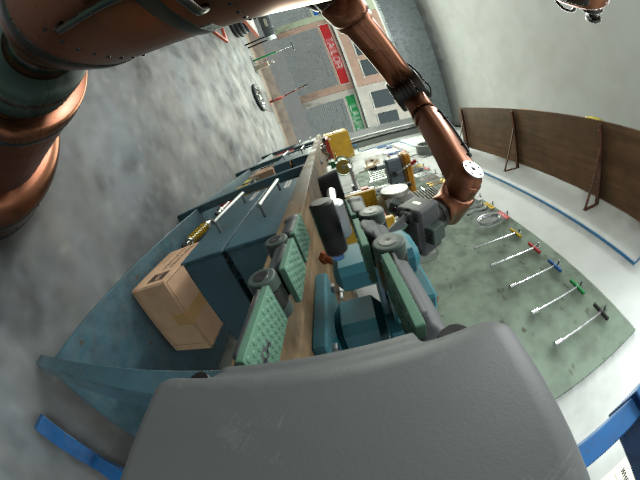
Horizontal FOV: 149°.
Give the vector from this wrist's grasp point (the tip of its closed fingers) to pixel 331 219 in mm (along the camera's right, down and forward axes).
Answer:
(3, -9, 0)

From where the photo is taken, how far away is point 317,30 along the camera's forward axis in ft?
40.476

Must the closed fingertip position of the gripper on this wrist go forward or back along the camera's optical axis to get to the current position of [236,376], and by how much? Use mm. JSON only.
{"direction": "back", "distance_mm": 118}

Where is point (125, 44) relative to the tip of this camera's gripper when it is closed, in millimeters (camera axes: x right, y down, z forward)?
(-257, -247, 2)

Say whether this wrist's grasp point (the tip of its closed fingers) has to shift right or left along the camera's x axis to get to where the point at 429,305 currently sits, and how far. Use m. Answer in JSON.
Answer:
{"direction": "right", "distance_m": 0.033}

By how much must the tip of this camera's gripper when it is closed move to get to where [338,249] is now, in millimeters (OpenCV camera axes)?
(8, 12, 9)

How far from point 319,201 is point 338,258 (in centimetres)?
4.6

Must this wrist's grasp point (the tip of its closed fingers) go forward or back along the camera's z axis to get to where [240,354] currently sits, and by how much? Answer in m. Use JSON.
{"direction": "back", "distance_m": 0.093}

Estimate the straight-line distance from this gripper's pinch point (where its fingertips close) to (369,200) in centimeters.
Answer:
93.2

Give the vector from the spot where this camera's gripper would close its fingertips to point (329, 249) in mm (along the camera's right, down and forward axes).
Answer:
(2, 12, 10)

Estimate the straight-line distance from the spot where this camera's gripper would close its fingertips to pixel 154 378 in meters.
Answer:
0.263

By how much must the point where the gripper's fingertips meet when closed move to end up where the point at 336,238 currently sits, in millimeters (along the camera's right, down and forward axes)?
(7, 4, 6)

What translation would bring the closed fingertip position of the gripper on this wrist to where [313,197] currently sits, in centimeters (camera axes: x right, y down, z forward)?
(-2.2, -10.5, 46.5)

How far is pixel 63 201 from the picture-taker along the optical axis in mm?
545

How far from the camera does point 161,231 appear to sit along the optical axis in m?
1.103

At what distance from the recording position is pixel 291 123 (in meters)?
7.111

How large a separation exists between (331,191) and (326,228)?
15.7 centimetres

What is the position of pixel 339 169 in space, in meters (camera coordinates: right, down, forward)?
(0.193, -0.698, 2.366)

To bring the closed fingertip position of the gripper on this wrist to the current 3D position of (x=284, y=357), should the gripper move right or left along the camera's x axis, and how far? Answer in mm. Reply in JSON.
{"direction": "left", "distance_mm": 35}
